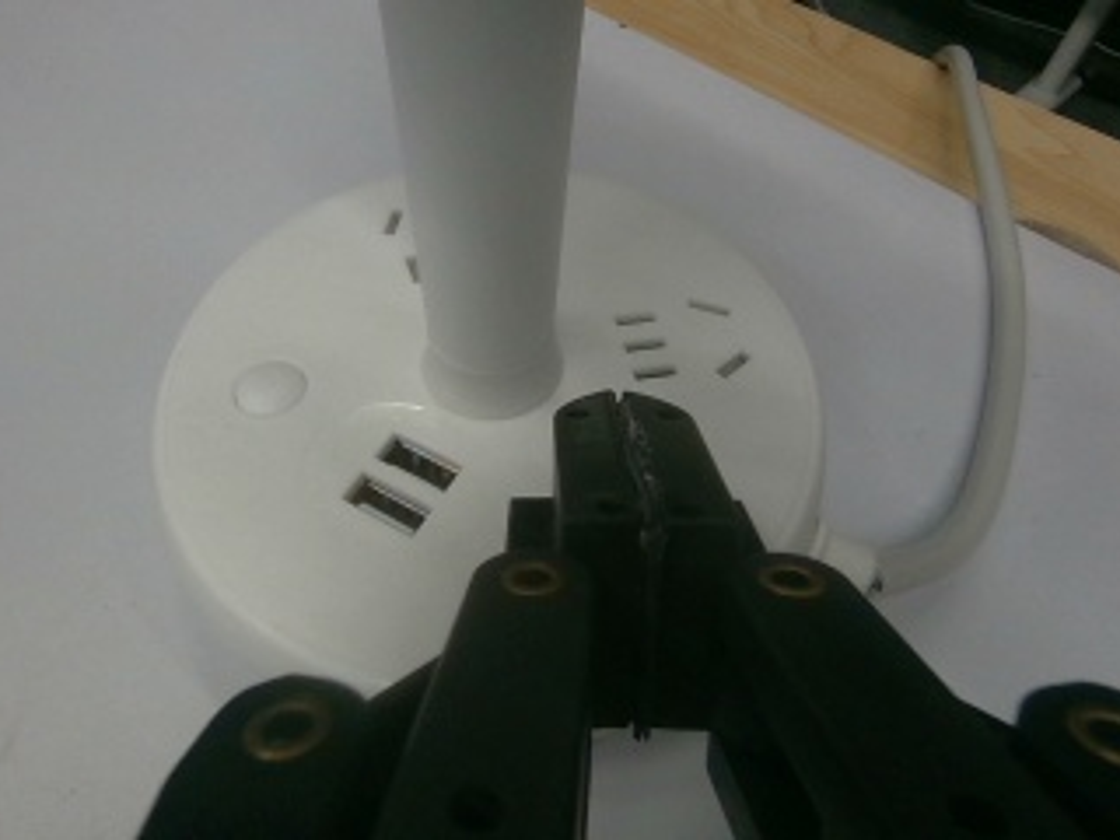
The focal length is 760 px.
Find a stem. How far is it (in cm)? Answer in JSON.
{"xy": [484, 173], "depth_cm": 9.2}
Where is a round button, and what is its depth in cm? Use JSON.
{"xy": [271, 386], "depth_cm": 13.1}
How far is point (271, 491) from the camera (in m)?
0.119
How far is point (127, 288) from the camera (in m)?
0.183
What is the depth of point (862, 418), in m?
0.170
